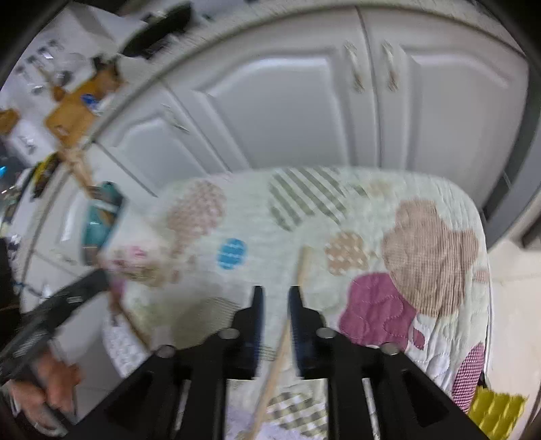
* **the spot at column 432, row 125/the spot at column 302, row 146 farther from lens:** The spot at column 302, row 146
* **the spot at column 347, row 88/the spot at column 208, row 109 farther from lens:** The spot at column 208, row 109
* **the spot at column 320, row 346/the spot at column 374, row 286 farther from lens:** The spot at column 374, row 286
